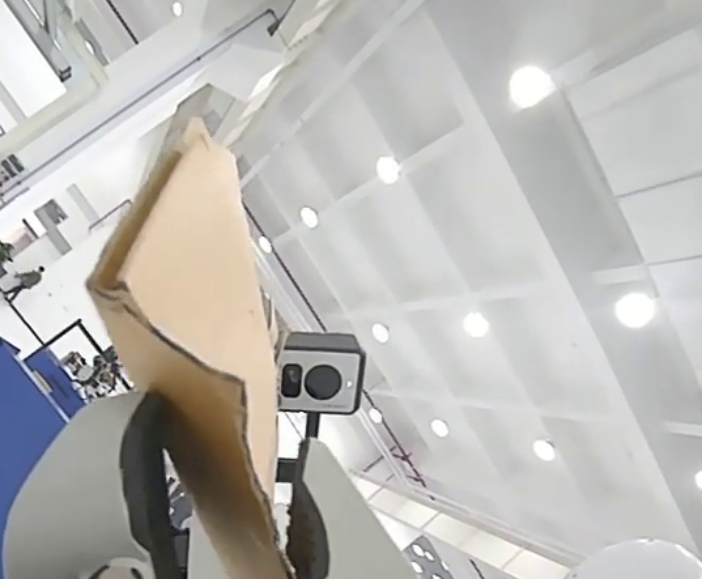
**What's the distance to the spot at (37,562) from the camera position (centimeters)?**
Close to 8.1 cm.

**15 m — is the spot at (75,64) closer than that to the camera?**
yep

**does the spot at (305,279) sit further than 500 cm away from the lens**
yep

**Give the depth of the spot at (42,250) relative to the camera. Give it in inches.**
Roughly 252.5 in from the viewpoint.

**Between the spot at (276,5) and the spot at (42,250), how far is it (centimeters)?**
Around 323.9 cm.

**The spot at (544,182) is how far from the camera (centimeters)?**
It's 437.1 cm away.

